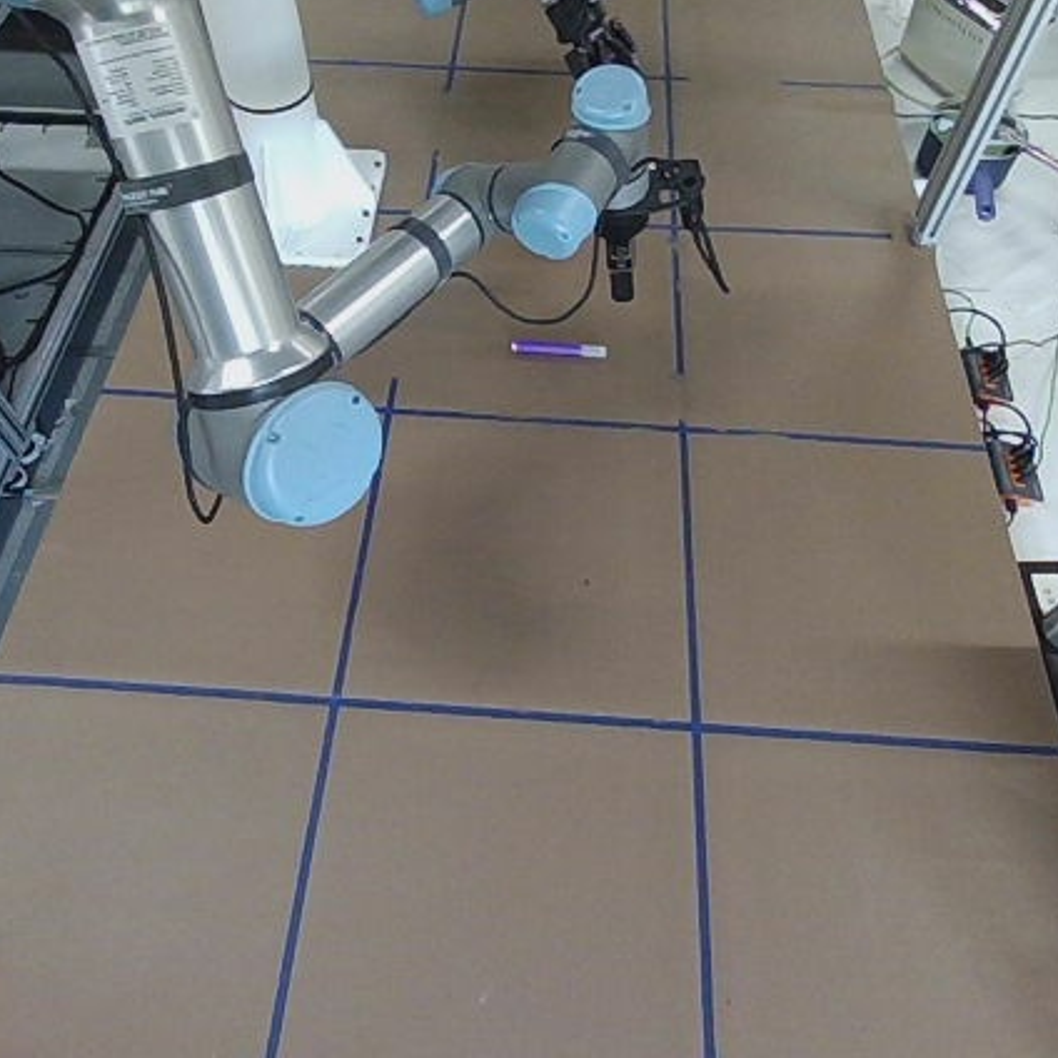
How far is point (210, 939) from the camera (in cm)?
88.9
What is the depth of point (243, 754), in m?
0.99
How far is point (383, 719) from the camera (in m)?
1.01
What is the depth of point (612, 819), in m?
0.95
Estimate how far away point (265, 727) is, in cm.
100.6
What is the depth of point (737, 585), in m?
1.10
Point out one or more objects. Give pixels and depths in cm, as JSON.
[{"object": "purple highlighter pen", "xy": [520, 345], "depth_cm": 131.5}, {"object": "silver toaster", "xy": [956, 8], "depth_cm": 174.5}, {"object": "orange terminal block strip", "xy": [1011, 457], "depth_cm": 129.5}, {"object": "aluminium frame post", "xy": [1019, 61], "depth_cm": 116.9}]
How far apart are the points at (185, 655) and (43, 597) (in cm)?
19.4
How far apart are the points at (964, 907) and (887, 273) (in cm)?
88.2
